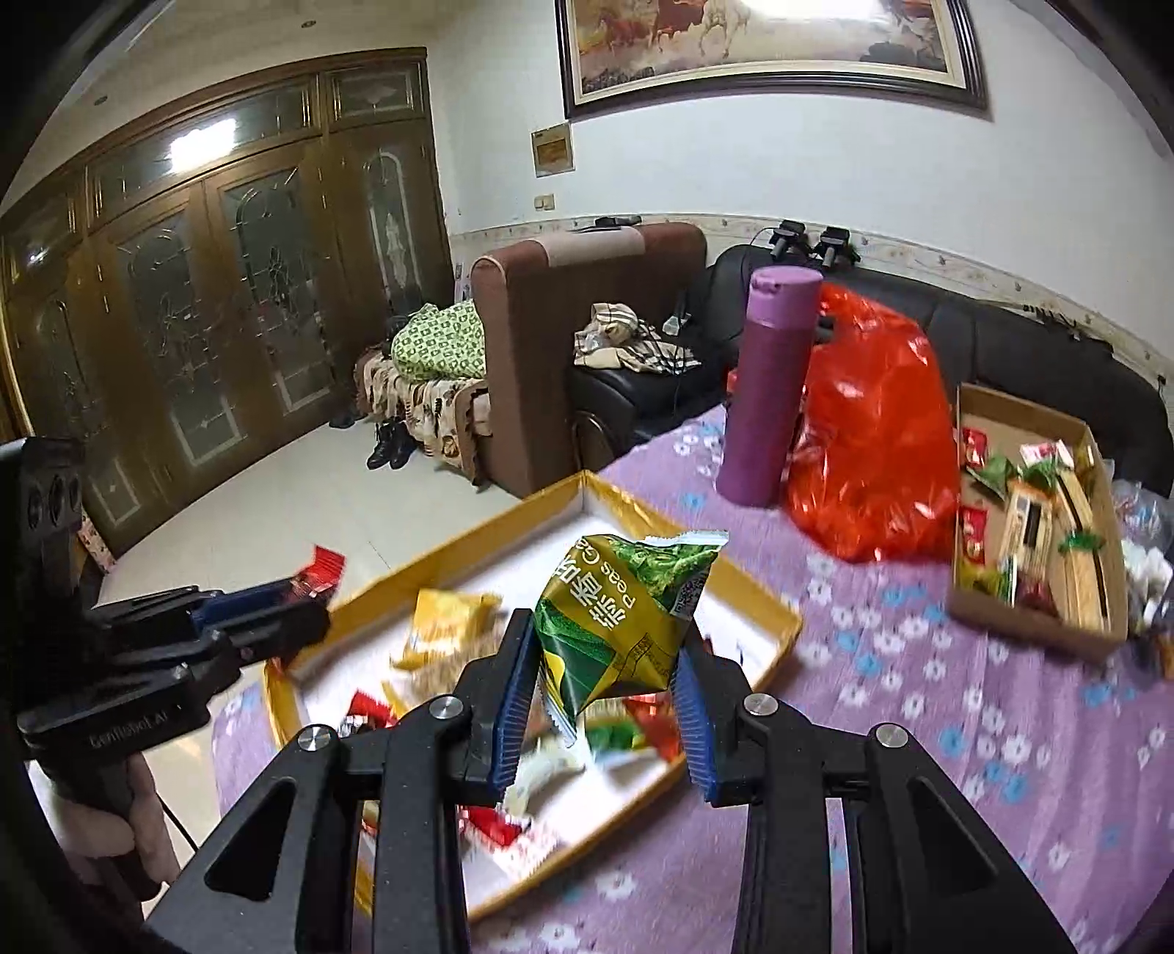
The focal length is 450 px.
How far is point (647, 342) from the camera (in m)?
1.394
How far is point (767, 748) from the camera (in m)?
0.066
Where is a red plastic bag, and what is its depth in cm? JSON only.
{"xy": [870, 485], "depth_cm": 34.1}
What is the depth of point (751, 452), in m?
0.391
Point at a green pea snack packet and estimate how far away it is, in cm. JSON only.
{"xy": [613, 614], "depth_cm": 10.0}
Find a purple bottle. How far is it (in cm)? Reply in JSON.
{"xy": [784, 293], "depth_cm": 30.8}
